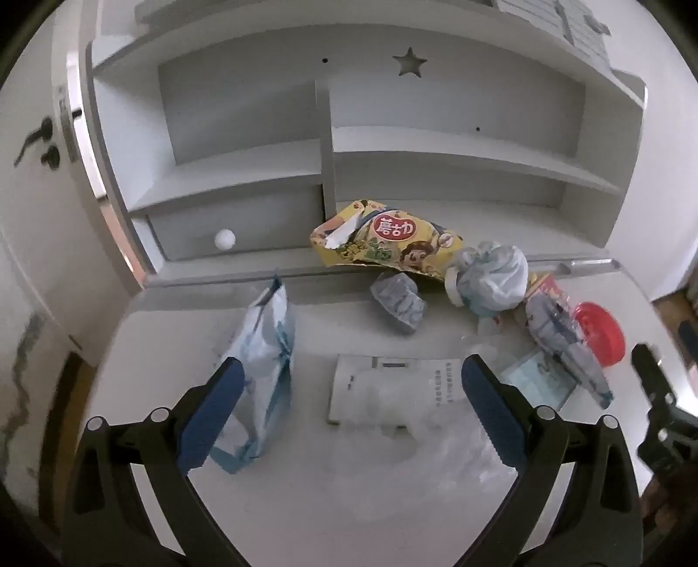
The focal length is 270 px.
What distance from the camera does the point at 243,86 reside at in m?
0.27

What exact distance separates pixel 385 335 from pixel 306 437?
0.11 m

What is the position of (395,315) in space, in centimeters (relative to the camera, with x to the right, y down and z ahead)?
(3.9, 2.3, 22.0)

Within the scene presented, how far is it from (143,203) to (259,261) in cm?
17.1

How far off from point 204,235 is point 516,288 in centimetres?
34.0

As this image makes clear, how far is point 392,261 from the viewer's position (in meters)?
0.27

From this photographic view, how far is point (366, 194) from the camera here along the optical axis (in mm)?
415

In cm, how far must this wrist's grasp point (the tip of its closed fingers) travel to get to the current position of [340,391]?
7.3

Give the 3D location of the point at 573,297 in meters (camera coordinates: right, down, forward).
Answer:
(0.285, 0.012, 0.249)

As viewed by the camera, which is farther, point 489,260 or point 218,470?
point 489,260

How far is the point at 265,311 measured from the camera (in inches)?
7.35

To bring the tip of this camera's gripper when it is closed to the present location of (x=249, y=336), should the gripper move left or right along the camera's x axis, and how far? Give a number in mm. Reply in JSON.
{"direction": "left", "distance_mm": 67}

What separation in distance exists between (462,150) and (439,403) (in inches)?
9.88

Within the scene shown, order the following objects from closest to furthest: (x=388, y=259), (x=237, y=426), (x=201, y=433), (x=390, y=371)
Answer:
(x=201, y=433)
(x=237, y=426)
(x=390, y=371)
(x=388, y=259)

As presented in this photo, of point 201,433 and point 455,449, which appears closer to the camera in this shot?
point 201,433

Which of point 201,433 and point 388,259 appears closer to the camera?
point 201,433

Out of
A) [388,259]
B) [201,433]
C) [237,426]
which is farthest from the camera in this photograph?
[388,259]

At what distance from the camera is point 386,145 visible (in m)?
0.24

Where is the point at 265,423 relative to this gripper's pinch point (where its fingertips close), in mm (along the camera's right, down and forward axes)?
(-48, 45, 7)

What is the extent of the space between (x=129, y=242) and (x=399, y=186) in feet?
1.35

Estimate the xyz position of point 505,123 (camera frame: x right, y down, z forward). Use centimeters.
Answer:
(26.0, -27.1, 32.3)

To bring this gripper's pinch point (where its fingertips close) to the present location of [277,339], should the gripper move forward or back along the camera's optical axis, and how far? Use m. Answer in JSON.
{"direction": "forward", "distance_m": 0.052}

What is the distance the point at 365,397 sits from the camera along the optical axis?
0.18m

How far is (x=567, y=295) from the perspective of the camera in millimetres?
251

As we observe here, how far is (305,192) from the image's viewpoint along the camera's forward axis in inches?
10.42

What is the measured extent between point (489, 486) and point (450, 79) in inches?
18.62

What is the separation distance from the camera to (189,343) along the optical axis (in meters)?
0.22
